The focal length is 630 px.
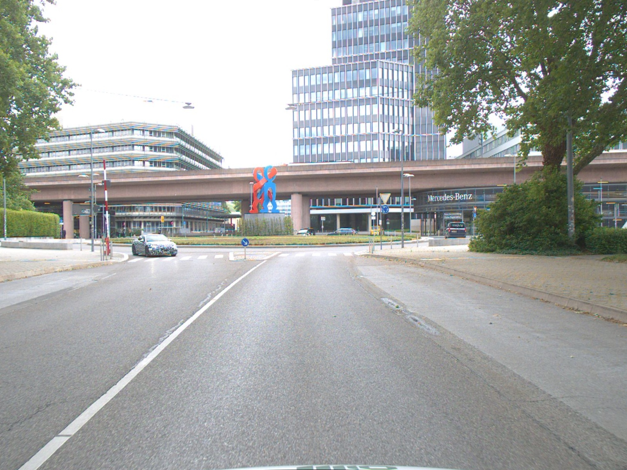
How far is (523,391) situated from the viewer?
6.28 metres

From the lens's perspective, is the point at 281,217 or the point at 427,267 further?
the point at 281,217

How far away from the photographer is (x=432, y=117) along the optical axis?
36826 mm

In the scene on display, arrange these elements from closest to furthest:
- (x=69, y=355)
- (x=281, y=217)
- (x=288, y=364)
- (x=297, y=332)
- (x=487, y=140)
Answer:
(x=288, y=364) < (x=69, y=355) < (x=297, y=332) < (x=487, y=140) < (x=281, y=217)

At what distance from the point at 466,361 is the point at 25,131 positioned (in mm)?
32312

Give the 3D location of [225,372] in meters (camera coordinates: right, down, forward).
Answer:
(-0.96, 1.44, 6.96)

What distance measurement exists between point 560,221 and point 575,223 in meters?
1.44

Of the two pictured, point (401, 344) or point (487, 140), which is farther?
point (487, 140)

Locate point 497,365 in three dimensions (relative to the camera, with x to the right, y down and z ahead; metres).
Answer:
(2.18, 1.47, 7.49)

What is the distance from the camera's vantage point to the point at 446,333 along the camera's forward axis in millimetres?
9757

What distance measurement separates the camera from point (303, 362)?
24.7 ft

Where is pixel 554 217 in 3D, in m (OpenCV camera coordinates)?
(11.92, -0.85, 31.31)

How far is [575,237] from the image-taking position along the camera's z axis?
3100cm

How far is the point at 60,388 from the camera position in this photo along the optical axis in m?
6.36

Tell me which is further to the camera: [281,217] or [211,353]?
[281,217]

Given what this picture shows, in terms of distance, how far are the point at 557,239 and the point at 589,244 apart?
1.55 m

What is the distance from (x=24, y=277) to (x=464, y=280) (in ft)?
51.6

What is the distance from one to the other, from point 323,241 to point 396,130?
45.0 ft

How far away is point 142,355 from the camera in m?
7.88

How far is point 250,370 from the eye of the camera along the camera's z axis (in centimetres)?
709

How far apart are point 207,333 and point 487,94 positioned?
108ft

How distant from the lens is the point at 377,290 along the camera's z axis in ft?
56.2

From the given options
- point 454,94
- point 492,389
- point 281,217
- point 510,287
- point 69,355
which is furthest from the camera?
point 281,217
